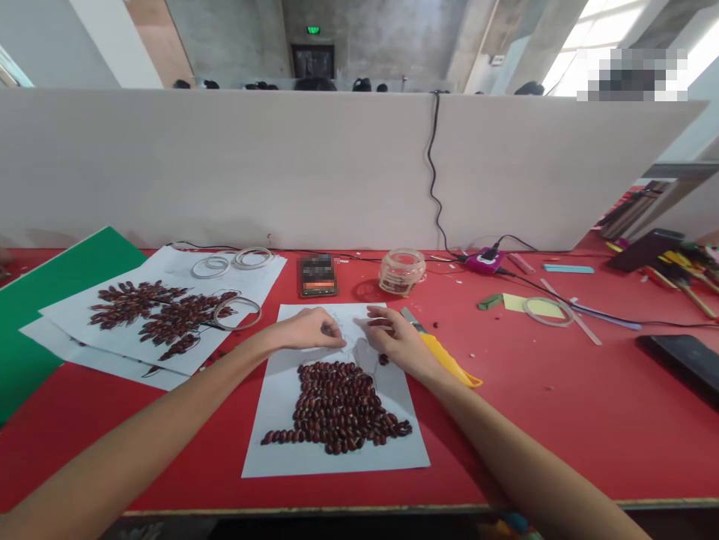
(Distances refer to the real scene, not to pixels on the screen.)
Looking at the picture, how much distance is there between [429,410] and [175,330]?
1.428 ft

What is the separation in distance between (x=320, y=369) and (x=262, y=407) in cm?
9.6

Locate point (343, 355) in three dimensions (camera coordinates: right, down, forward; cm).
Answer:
(-2.6, 18.4, 38.4)

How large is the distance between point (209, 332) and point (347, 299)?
0.861ft

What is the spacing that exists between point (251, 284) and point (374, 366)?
335mm

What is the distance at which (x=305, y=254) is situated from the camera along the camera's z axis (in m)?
0.599

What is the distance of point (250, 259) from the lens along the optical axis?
57.0cm

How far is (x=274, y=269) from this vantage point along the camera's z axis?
55.5 centimetres

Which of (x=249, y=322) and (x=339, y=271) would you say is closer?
(x=249, y=322)

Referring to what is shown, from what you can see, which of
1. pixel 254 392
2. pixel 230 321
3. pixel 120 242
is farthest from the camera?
pixel 120 242

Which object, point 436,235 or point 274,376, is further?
point 436,235

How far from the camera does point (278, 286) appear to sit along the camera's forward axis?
50.8cm

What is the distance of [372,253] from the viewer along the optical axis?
24.76 inches

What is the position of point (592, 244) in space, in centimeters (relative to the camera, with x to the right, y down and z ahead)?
(69.2, -10.2, 74.2)

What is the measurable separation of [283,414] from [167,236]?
1.990ft

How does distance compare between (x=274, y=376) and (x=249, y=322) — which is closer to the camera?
(x=274, y=376)

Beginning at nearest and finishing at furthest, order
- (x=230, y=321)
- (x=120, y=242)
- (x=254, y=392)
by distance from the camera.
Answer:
(x=254, y=392) < (x=230, y=321) < (x=120, y=242)

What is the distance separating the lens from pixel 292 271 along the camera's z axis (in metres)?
0.546

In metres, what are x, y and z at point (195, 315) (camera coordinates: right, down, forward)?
(-0.309, 0.112, 0.425)

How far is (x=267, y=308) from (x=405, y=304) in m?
0.276

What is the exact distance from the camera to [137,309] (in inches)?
16.82

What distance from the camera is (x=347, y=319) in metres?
0.446

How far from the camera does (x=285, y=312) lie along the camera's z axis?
449mm
